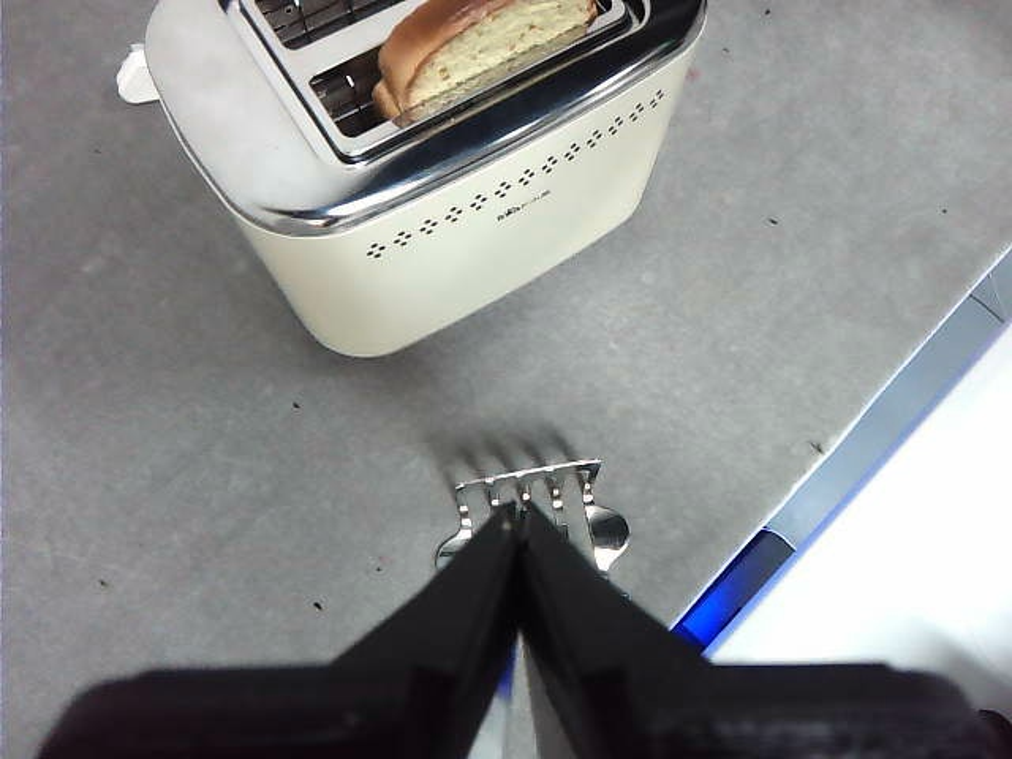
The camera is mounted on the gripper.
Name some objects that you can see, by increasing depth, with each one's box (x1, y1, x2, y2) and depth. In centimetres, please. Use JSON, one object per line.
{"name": "bread slice", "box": [373, 0, 596, 120], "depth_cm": 29.6}
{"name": "cream toaster", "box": [144, 0, 705, 356], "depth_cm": 31.5}

